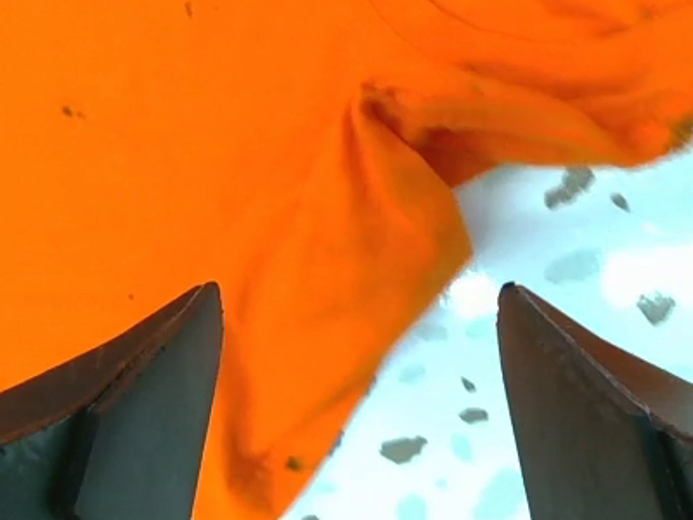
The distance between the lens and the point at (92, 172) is 27 centimeters.
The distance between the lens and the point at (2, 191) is 28 centimeters.
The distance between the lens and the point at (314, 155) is 24 centimeters.
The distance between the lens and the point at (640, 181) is 22 centimeters.
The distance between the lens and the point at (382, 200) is 22 centimeters.
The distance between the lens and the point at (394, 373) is 26 centimeters.
